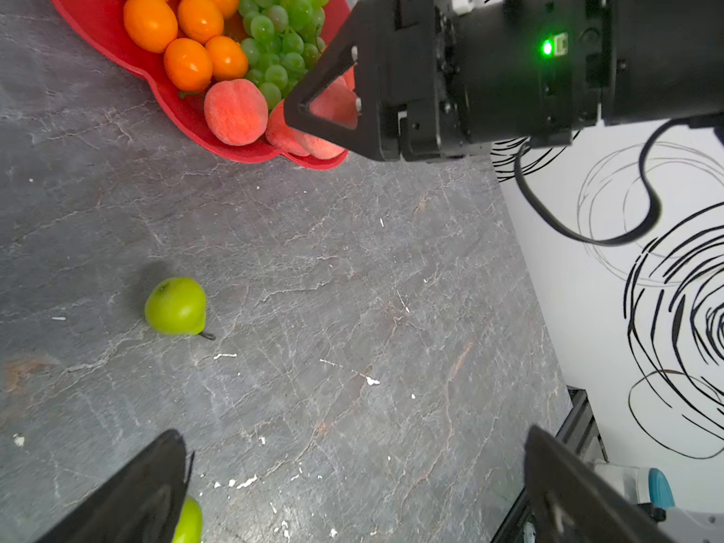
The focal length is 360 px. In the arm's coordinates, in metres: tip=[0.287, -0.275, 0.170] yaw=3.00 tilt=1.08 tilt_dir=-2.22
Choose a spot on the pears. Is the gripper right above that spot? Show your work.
Pears: at (177, 306)
Spot straight below the gripper: (156, 428)
Gap right in the image ≈ -0.008 m (measured parallel to the ground, though from here the point appears right of the landing spot)
Gap up in the image ≈ 0.058 m
Image right, in the arm's axes = (cos(yaw), sin(yaw)) = (cos(3.00), sin(3.00)) = (-0.990, 0.141)
Image up, in the arm's axes = (-sin(yaw), cos(yaw)) = (-0.141, -0.990)
Move = gap right · image right + gap up · image up = -0.008 · (-0.990, 0.141) + 0.058 · (-0.141, -0.990) = (0.000, -0.059) m
New position = tip + move = (0.287, -0.275) + (0.000, -0.059) = (0.287, -0.334) m
Length of the move = √(0.000² + (-0.059)²) = 0.059 m
Lined up (within 0.02 m)? 0.059 ≥ 0.02, so no
